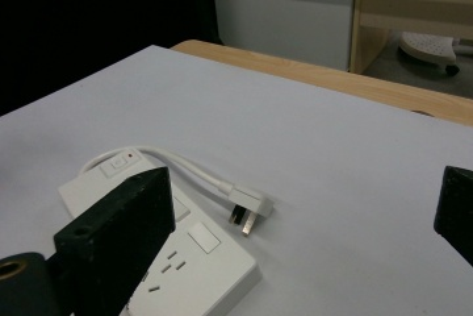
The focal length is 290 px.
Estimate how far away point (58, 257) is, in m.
0.057
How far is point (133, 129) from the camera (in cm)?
39.1
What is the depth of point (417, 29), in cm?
126.0
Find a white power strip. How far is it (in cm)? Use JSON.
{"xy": [204, 273], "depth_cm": 20.8}
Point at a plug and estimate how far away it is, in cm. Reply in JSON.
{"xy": [252, 202], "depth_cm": 24.2}
